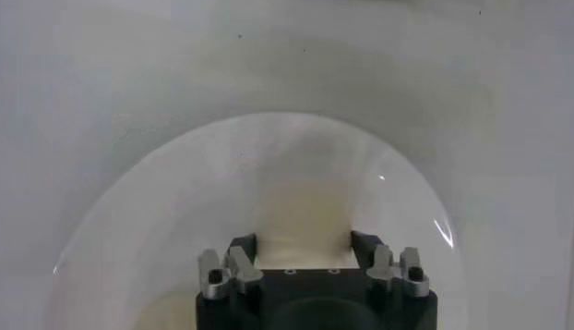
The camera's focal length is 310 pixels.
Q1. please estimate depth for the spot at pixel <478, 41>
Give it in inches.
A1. 11.1in, roughly.

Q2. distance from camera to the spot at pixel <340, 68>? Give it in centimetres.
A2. It's roughly 25.1cm from the lens.

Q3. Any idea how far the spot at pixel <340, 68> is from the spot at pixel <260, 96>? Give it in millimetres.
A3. Best guess: 72mm.

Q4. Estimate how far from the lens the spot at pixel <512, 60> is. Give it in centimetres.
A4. Maybe 29.2cm.

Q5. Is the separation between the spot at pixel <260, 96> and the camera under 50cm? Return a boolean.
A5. true

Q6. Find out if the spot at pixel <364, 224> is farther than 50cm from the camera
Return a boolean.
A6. false

